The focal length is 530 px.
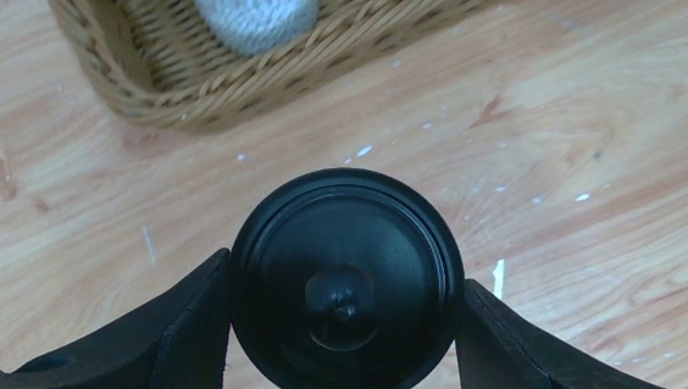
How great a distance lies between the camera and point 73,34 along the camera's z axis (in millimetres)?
248

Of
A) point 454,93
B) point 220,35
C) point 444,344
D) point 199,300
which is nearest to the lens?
point 199,300

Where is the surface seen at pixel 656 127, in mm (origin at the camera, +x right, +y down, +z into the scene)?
(180, -38, 297)

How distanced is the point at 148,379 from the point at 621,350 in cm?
28.0

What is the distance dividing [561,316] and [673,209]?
3.50 inches

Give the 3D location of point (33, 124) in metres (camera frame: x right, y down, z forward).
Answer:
(-0.179, -0.040, 0.310)

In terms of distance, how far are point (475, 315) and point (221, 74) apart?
0.578 feet

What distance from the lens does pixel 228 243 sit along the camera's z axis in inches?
11.69

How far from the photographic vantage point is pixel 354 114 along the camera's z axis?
0.998 ft

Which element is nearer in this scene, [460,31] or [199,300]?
[199,300]

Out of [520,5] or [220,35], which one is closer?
[220,35]

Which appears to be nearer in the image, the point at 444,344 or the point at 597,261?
the point at 444,344

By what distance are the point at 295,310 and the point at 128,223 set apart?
0.20 metres

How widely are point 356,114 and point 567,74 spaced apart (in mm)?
124

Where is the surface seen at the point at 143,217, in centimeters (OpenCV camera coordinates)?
(-11.3, 1.3, 30.0)

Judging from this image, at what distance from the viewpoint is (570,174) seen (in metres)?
0.29

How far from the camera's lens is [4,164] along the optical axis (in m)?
0.31

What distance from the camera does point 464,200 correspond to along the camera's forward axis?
0.29 meters

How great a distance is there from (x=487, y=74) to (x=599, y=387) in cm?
25.6

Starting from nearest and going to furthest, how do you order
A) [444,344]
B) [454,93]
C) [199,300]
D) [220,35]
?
[199,300] < [444,344] < [220,35] < [454,93]

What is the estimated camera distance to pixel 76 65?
1.030 ft

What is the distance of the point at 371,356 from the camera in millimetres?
128

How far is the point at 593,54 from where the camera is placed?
0.997ft
